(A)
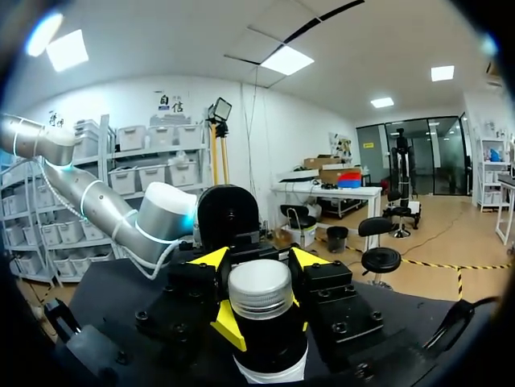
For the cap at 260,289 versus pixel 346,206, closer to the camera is the cap at 260,289.
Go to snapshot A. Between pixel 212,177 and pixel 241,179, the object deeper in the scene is pixel 241,179.
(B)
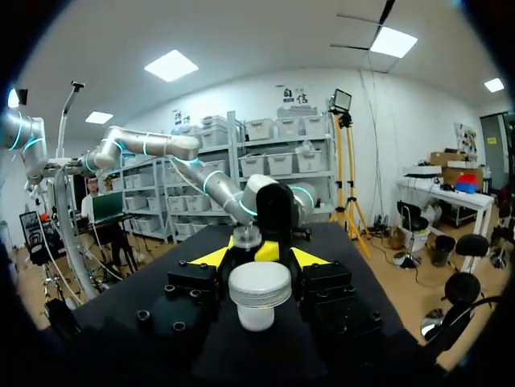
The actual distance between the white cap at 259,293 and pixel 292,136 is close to 186 centimetres.
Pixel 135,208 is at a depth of 240 centimetres.
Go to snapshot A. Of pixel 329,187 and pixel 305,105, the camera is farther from pixel 305,105.
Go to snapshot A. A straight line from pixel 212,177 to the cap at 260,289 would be 174 centimetres long.
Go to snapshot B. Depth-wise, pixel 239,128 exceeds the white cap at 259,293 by 183 centimetres.
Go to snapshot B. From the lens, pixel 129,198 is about 239 centimetres away.
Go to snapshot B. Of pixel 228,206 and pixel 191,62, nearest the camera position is pixel 228,206.
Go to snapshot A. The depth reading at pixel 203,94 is 195 centimetres.
